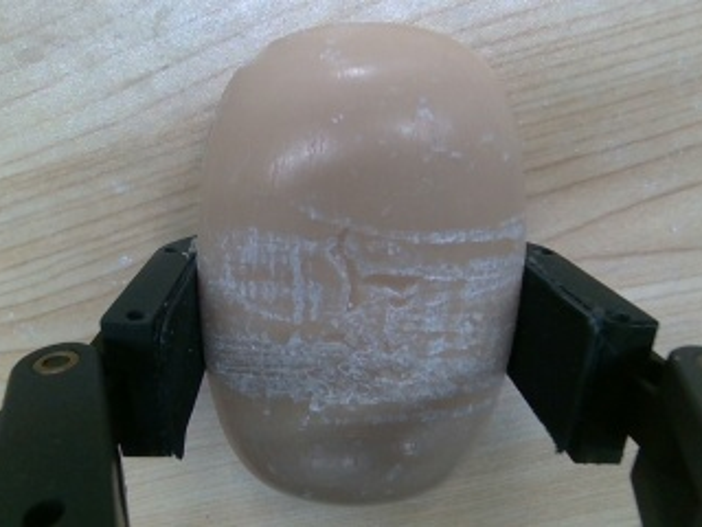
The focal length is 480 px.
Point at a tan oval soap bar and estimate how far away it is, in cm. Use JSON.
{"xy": [363, 229], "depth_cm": 6.4}
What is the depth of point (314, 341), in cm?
6.9
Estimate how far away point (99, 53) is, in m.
0.091
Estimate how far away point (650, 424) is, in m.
0.062
